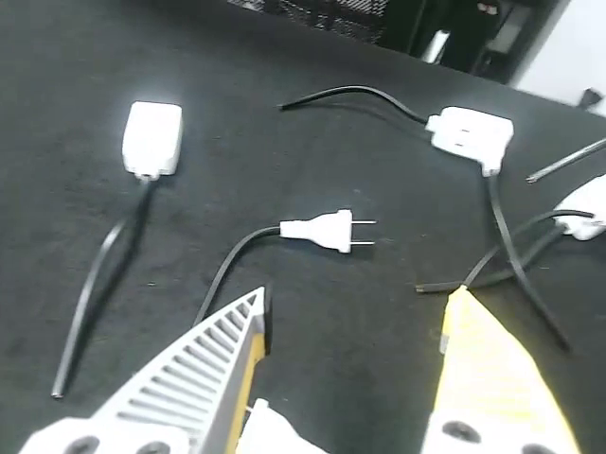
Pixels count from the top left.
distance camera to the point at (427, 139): 330 mm.
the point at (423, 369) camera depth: 215 mm.
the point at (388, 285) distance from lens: 242 mm.
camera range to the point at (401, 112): 347 mm.
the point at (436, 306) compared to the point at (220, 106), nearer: The point at (436, 306).
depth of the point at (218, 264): 232 mm.
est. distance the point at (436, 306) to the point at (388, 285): 28 mm.
